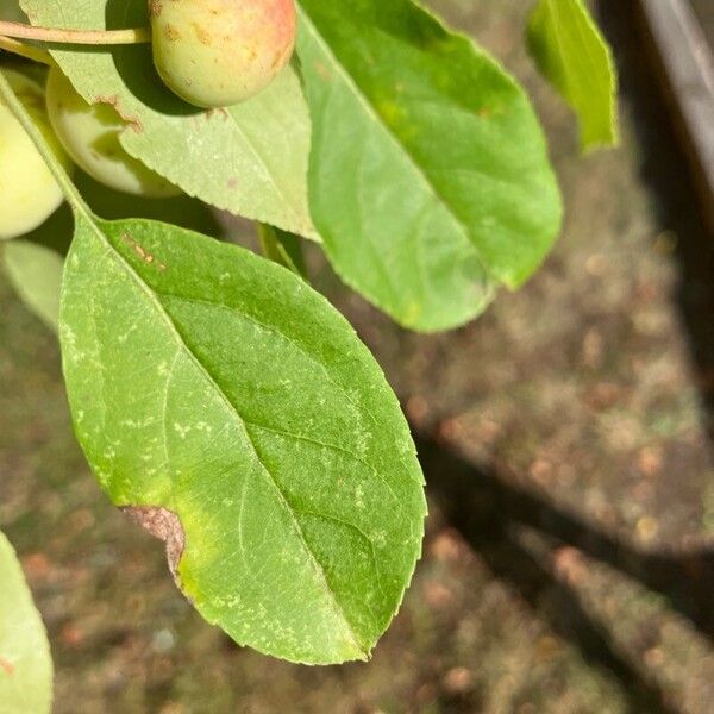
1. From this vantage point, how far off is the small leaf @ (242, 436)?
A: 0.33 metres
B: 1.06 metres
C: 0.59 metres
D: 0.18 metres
D
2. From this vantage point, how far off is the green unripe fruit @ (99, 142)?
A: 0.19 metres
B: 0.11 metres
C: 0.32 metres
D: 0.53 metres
A
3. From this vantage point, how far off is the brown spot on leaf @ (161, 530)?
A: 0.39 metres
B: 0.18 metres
B
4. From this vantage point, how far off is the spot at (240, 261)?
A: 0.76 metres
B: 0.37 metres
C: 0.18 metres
C
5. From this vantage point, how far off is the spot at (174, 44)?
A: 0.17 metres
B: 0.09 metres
A
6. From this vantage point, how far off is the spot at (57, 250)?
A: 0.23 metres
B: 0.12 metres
A
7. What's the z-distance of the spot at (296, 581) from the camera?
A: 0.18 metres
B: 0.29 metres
A
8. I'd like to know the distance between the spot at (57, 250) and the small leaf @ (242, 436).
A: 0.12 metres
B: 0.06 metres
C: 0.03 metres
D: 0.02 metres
B
